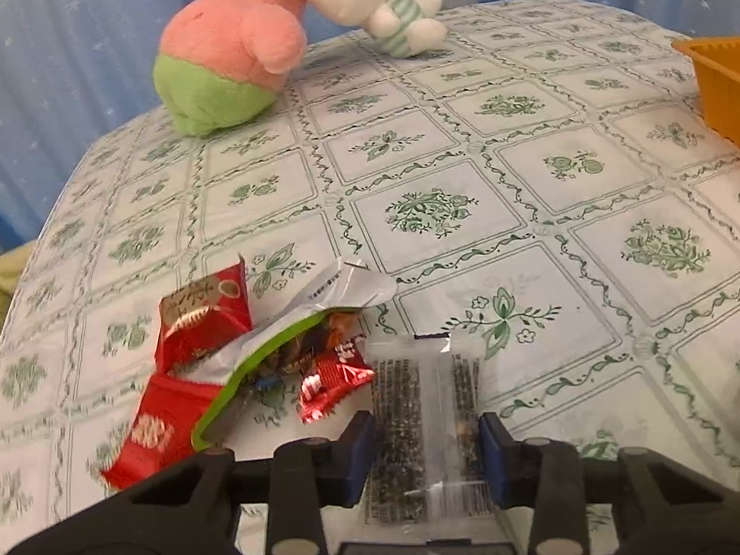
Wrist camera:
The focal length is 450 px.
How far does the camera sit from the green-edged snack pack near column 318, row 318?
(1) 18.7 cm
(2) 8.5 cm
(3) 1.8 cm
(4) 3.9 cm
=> 1
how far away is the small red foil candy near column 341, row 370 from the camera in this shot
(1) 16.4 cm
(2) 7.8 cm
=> 1
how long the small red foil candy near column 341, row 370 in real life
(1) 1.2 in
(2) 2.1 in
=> 1
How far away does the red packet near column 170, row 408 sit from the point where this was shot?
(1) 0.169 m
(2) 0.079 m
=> 1
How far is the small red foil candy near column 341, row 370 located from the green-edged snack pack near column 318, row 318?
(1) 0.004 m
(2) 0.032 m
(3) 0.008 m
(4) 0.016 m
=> 2
